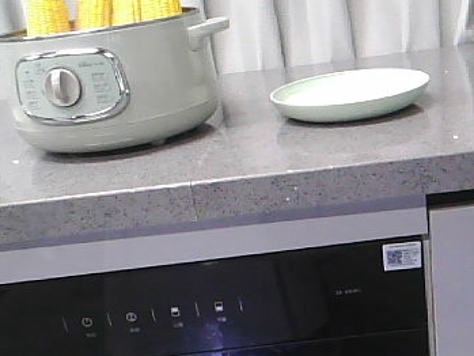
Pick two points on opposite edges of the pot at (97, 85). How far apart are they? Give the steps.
Real span ≈ 25.4 cm
Endpoints: (8, 97), (214, 70)
Span in the image = √((214 − 8)² + (97 − 70)²) = 208 px
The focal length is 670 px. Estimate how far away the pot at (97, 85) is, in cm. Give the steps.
Distance from the camera = focal length × real span ÷ span in the image = 670 × 25.4 ÷ 208 = 81.8 cm
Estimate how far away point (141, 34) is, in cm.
75.2
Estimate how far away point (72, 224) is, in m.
0.670
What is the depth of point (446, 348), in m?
0.765
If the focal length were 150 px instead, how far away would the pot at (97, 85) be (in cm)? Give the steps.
Distance from the camera = focal length × real span ÷ span in the image = 150 × 25.4 ÷ 208 = 18.3 cm
